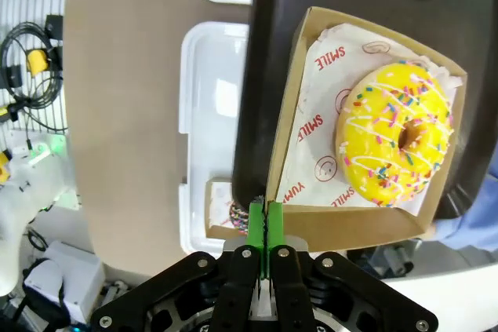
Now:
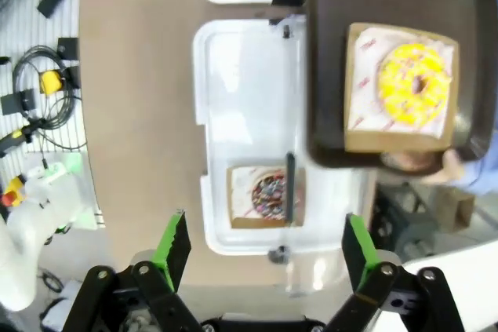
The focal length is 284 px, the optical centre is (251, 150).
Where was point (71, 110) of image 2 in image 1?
[57, 91]
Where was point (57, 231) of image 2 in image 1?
[40, 210]
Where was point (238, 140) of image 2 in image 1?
[221, 152]
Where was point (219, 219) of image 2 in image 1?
[195, 225]
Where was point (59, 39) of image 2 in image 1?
[48, 17]
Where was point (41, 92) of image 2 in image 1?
[28, 70]
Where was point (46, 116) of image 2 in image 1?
[32, 95]
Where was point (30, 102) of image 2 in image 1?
[17, 79]
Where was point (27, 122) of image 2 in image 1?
[14, 100]
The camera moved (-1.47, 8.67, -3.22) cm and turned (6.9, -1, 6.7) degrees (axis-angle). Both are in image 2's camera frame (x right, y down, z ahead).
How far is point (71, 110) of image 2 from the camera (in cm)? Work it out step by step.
In image 1: (57, 91)
Lens distortion: too large to triangulate
Depth ≈ 63.2 cm
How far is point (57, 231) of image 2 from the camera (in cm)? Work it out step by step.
In image 1: (40, 210)
Lens distortion: too large to triangulate
Depth ≈ 65.1 cm
